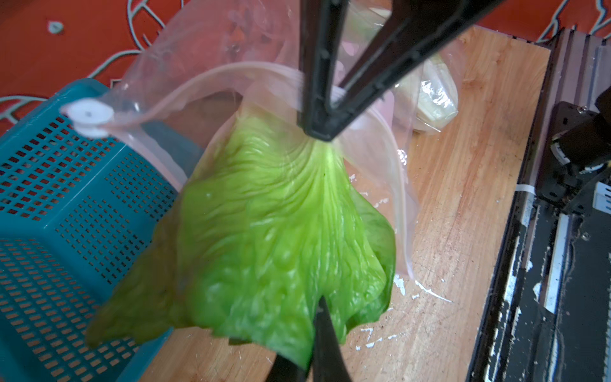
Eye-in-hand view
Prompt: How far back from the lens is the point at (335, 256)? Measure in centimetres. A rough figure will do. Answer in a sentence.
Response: The point at (335, 256) appears at a camera distance of 9cm.

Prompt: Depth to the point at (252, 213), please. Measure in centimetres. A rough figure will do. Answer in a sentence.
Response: Looking through the camera, the point at (252, 213) is about 9cm away.

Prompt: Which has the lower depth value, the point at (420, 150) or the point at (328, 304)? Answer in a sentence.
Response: Of the two, the point at (420, 150) and the point at (328, 304), the one nearest the camera is the point at (328, 304).

